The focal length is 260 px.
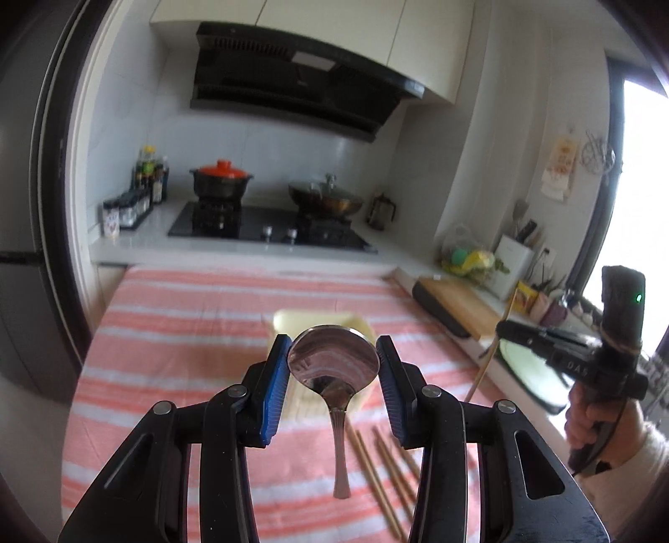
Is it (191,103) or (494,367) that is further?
(191,103)

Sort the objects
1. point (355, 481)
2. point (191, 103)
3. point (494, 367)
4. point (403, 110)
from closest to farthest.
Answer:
point (355, 481) → point (494, 367) → point (191, 103) → point (403, 110)

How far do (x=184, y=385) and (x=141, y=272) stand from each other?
39.3 cm

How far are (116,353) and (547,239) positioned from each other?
1.431 m

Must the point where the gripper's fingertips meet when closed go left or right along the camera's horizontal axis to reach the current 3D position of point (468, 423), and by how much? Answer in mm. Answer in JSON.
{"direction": "right", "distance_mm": 42}

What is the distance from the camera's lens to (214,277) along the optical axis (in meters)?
0.639

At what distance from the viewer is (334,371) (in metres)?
0.099

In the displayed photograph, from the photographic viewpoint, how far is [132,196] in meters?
0.631

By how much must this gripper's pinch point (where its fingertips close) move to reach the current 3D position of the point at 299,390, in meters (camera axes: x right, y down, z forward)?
(-0.044, 0.118, 0.190)

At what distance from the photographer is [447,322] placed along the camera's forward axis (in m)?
0.678

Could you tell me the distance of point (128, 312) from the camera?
0.422 meters

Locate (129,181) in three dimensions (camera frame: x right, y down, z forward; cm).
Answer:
(-80.1, -37.3, 73.3)

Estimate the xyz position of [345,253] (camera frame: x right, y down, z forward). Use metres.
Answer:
(0.047, -0.079, 0.893)

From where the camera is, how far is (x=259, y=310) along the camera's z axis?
0.581m

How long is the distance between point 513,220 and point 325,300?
3.014 ft

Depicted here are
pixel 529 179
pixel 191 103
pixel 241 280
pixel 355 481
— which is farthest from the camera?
pixel 529 179

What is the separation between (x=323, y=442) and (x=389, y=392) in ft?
1.060

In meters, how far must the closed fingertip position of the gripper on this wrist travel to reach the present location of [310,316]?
0.293

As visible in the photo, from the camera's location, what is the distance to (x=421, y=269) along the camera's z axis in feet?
3.109

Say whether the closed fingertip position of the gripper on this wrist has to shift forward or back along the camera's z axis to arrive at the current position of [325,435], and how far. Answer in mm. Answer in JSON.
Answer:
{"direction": "forward", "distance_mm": 213}

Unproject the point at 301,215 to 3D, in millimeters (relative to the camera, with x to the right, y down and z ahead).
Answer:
(-130, -259, 1068)

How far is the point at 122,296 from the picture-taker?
17.87 inches

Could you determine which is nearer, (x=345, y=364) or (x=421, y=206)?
(x=345, y=364)

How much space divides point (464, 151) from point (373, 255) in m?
0.592

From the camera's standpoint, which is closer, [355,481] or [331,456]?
[355,481]

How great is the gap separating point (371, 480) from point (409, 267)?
0.755 m

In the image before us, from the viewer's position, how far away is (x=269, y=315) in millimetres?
573
